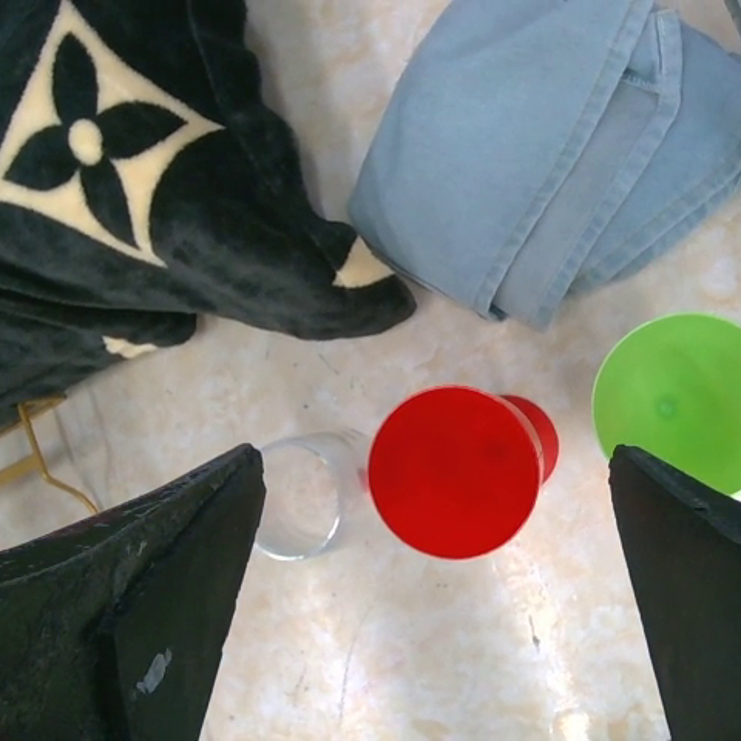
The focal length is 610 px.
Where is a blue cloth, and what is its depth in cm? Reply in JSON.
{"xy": [559, 138], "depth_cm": 41.1}
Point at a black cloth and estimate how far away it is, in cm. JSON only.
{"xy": [135, 199], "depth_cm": 35.5}
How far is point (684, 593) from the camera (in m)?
0.105
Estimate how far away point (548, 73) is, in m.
0.406
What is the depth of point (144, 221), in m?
0.364
